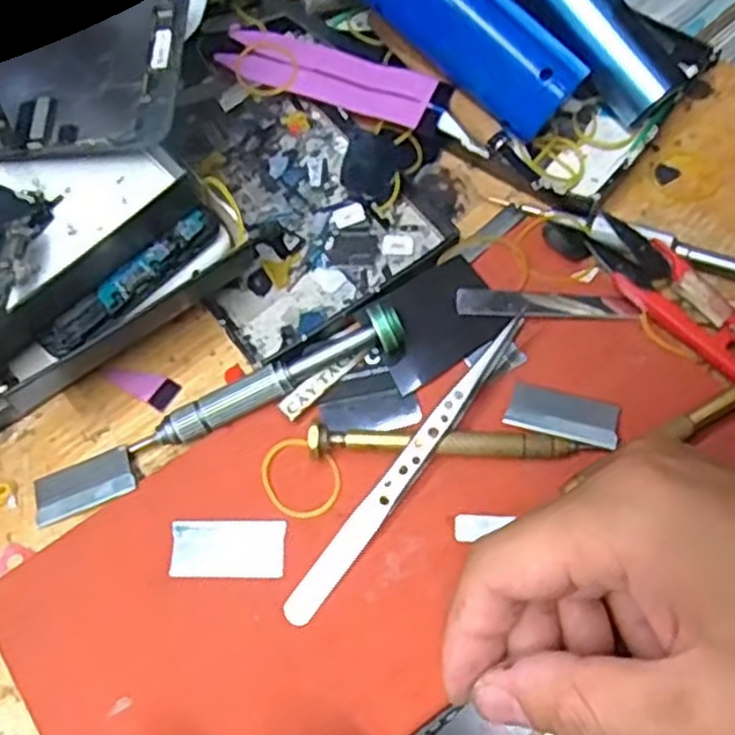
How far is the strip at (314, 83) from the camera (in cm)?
34.4
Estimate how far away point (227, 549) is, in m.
0.27
